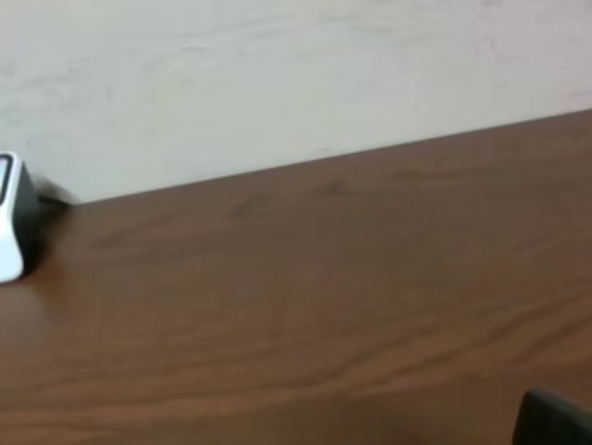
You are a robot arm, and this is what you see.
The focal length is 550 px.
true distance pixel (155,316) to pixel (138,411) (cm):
9
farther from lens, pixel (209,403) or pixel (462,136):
pixel (462,136)
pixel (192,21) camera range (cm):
54
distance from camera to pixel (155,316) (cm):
40
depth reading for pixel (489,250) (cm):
42
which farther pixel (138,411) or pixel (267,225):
pixel (267,225)
